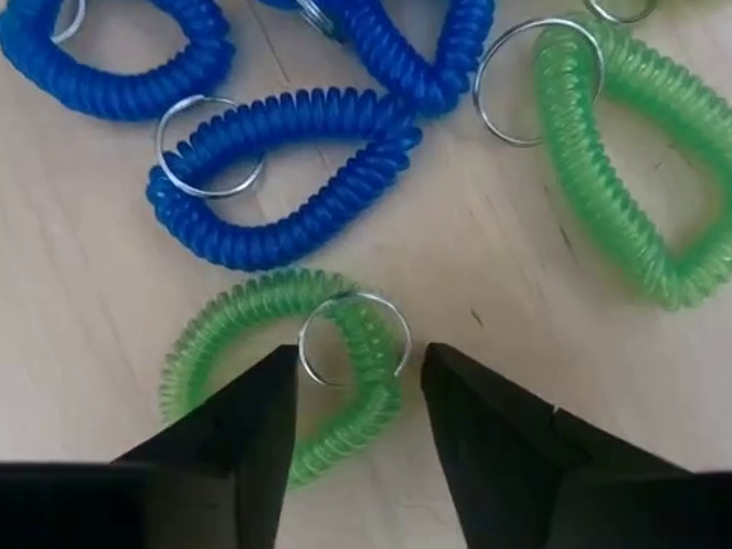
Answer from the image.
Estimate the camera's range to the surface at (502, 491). The camera sees the surface at (502, 491) at a depth of 74 mm.
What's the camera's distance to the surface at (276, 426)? The surface at (276, 426) is at a depth of 74 mm.
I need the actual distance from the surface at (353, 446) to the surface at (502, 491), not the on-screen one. Straight-line distance, the surface at (353, 446) to the surface at (502, 491): 37 mm.
